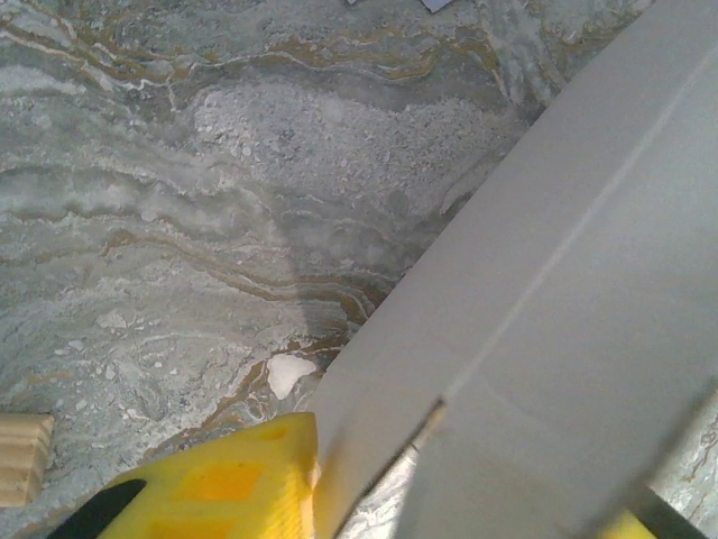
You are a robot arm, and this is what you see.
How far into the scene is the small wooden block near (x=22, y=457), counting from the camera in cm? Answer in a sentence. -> The depth is 15.5 centimetres.
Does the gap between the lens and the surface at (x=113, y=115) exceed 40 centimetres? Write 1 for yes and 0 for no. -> 0
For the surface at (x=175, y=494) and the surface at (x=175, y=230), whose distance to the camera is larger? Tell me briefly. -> Farther: the surface at (x=175, y=230)
